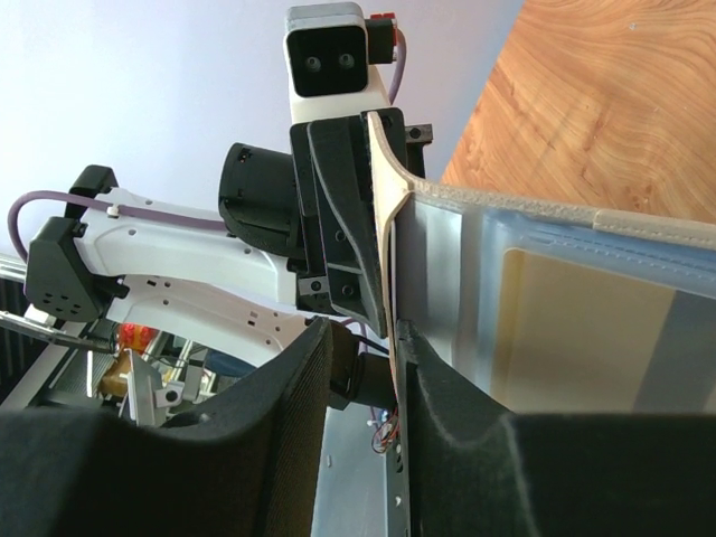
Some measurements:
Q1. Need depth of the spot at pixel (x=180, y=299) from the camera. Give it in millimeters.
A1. 481

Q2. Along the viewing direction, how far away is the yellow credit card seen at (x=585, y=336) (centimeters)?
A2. 11.0

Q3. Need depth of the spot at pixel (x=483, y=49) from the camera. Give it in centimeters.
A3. 63.7

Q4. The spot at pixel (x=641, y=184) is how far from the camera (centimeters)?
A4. 28.8

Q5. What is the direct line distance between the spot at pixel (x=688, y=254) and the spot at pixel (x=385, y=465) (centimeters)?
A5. 55.1

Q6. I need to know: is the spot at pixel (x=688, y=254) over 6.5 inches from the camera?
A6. no

